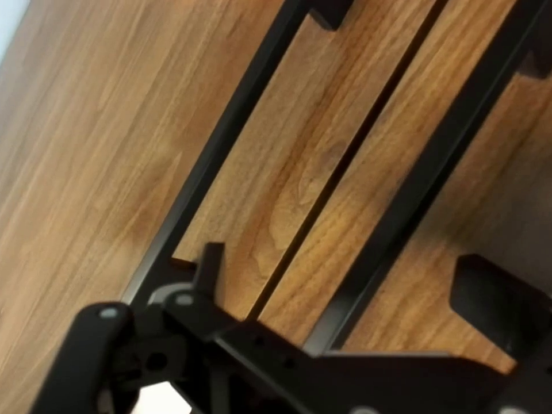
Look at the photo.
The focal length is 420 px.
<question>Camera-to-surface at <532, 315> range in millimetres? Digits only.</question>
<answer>112</answer>
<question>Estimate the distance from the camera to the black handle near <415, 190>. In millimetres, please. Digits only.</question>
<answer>147</answer>
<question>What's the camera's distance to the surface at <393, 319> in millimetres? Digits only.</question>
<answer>173</answer>
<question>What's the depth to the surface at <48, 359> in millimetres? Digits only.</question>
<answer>323</answer>
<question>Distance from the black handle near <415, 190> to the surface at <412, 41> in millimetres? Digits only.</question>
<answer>90</answer>
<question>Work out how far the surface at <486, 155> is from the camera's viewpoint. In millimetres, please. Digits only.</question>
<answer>167</answer>
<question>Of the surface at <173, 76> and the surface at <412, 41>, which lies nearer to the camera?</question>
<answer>surface at <412, 41></answer>
